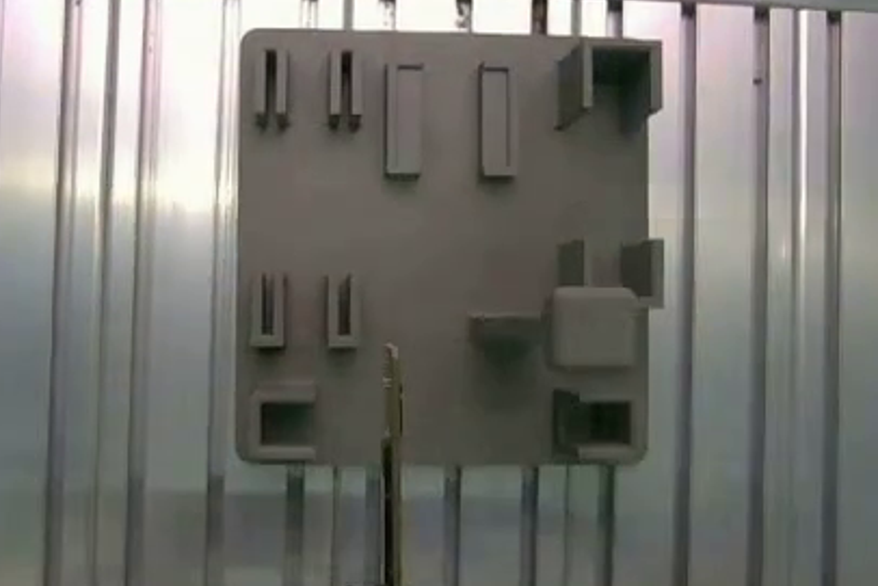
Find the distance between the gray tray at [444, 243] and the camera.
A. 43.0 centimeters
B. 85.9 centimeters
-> A
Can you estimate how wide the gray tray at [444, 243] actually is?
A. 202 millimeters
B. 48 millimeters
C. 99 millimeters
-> A
